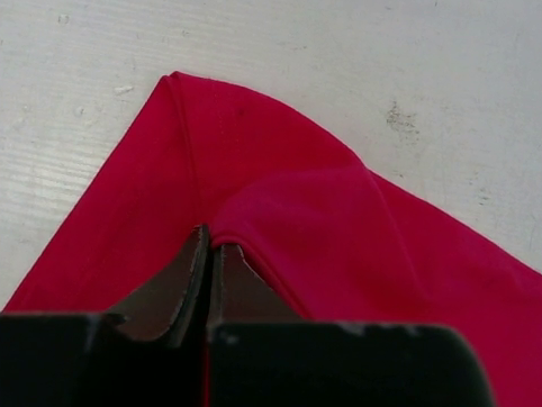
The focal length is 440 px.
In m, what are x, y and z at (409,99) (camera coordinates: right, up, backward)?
(0.069, 0.052, -0.226)

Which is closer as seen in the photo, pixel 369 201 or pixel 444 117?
pixel 369 201

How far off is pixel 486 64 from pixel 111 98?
190mm

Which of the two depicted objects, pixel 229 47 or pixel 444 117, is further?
pixel 444 117

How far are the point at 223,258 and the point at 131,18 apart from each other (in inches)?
5.57

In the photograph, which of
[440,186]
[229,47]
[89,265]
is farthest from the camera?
[440,186]

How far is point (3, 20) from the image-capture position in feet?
0.604

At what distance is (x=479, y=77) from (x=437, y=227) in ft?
0.281

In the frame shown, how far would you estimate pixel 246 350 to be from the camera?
3.2 cm

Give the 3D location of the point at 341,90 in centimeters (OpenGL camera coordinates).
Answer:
(3.4, 5.5, -21.8)

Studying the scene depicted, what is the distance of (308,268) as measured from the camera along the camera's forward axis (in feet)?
0.630

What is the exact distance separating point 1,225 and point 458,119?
0.224 meters

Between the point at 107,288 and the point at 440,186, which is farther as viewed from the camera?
the point at 440,186

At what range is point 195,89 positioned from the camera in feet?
0.638

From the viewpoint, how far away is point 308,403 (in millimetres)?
30

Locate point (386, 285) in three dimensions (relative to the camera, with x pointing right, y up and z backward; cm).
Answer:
(5.0, -3.5, -19.8)

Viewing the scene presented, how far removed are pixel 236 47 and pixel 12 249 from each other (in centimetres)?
13.6

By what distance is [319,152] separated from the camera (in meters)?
0.198

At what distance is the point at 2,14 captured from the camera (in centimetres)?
18.4

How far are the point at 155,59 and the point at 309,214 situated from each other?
3.94 inches

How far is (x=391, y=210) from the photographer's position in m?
0.206

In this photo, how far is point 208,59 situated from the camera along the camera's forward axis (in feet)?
0.669

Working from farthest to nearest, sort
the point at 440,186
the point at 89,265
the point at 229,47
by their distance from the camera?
the point at 440,186 → the point at 229,47 → the point at 89,265
